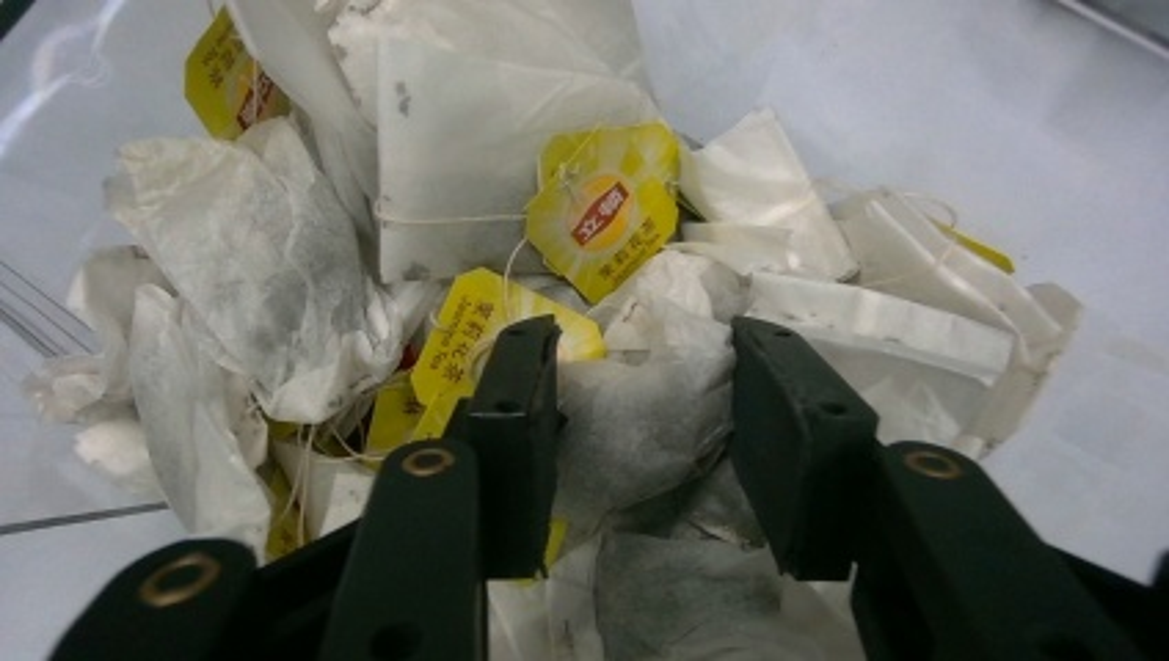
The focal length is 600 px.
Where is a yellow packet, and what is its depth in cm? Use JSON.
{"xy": [602, 210], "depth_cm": 11.9}
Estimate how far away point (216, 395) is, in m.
0.102
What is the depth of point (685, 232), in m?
0.130
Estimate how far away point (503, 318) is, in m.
0.114
